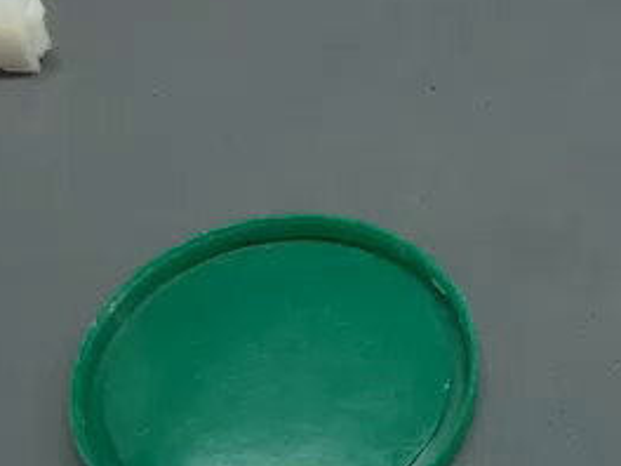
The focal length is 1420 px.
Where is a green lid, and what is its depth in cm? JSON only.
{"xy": [274, 382], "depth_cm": 30.6}
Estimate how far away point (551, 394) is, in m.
0.302
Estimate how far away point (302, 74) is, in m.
0.378
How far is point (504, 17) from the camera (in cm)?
38.4
